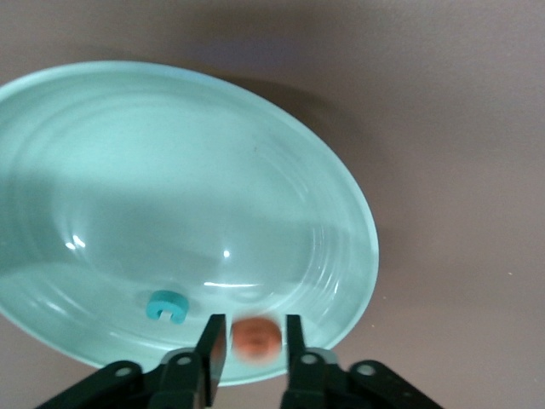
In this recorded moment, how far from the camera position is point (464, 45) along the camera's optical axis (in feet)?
0.41

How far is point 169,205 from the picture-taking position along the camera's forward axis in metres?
0.16

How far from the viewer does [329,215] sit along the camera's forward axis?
15.6cm

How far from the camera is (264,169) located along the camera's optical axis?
0.483 feet

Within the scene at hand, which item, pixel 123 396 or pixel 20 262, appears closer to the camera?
pixel 123 396

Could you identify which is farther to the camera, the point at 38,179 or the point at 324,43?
the point at 38,179

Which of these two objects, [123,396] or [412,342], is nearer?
[123,396]

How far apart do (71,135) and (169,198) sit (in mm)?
48

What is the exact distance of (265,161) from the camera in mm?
144

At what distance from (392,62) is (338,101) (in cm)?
2.5

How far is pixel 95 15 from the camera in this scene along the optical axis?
120mm

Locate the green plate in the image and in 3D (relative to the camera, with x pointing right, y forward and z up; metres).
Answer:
[170, 170], at (-0.047, 0.149, 0.017)

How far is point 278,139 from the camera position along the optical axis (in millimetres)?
135

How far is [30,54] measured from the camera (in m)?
0.13

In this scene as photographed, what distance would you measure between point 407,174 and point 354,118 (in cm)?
3.9

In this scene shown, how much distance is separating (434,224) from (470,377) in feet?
0.53

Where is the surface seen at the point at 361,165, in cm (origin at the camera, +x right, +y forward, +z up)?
(4.0, 15.3, 2.0)

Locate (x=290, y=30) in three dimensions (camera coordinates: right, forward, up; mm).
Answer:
(6, 122, 66)
